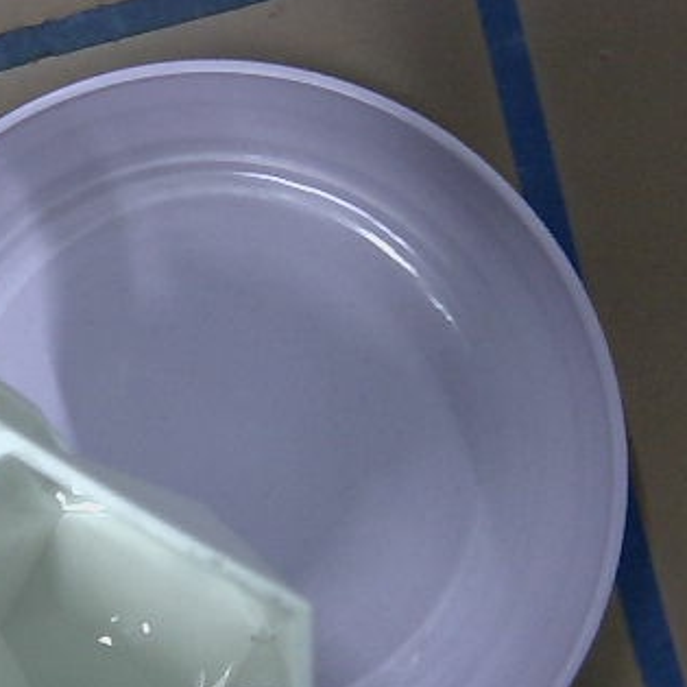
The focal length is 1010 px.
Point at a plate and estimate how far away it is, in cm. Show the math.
Position in the image: (262, 288)
Edges: (13, 112), (597, 624)
Size in the image = sqrt((597 - 13)^2 + (624 - 112)^2) = 777 px
True size: about 18.4 cm
Distance = focal length * true size / size in the image = 1010 * 18.4 / 777 = 23.9 cm
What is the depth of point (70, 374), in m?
0.265
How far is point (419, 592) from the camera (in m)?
0.259
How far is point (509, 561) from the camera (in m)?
0.253
